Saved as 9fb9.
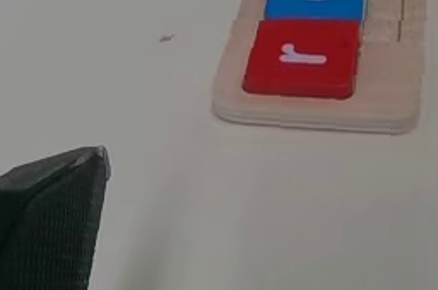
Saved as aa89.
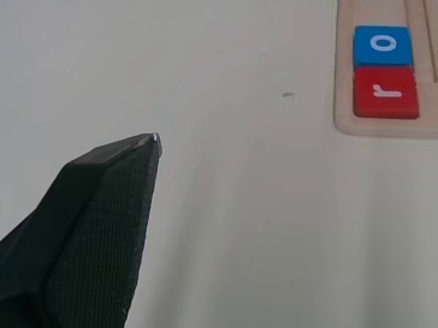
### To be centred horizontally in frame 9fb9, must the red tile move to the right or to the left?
Left

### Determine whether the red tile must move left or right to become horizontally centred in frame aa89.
Left

